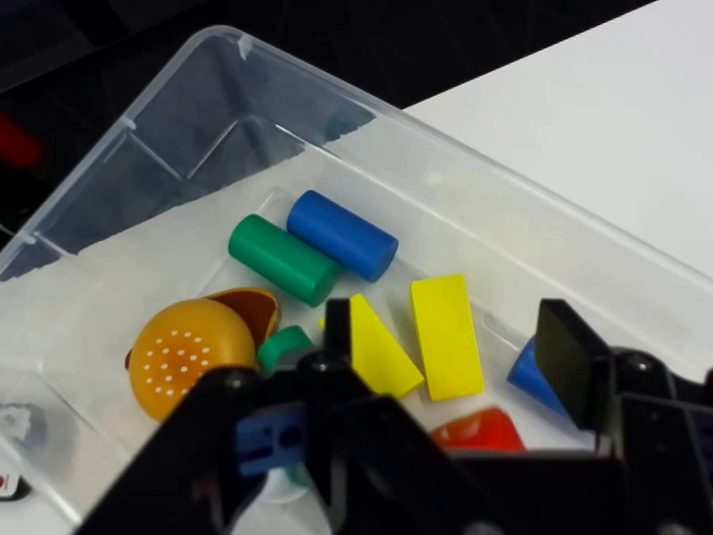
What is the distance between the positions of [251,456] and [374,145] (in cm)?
22.7

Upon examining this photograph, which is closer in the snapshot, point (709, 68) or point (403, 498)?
point (403, 498)

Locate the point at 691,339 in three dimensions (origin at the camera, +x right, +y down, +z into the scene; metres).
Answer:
(0.169, 0.036, 0.280)

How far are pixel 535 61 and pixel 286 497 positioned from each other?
0.314 m

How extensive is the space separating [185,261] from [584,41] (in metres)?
0.300

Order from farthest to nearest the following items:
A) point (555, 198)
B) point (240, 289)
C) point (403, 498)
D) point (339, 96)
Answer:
point (240, 289) → point (339, 96) → point (555, 198) → point (403, 498)

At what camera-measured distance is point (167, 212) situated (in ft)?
1.135

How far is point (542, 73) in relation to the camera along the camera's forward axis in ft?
1.195

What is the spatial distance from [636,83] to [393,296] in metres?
0.211

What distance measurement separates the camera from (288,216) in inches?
12.29

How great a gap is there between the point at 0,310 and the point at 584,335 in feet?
0.783

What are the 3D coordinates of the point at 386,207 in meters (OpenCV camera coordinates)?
(0.018, -0.037, 0.334)

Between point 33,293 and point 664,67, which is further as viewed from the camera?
point 664,67

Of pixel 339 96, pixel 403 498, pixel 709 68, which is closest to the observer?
pixel 403 498

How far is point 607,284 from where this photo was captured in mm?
283

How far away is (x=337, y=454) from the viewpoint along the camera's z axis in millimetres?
100

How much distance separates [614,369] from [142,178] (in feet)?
0.768

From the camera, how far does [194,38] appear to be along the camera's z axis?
0.259 m

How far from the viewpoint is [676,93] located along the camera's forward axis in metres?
0.349

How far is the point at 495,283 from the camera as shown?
1.033 ft

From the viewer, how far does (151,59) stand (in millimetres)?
1520

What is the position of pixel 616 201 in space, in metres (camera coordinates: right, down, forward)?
(0.155, -0.039, 0.330)
